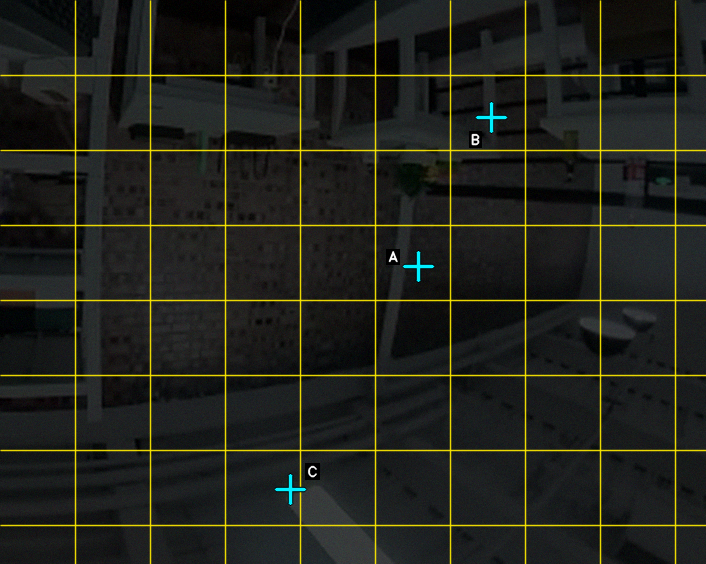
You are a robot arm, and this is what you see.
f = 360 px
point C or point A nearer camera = Point C.
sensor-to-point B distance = 2.04 m.
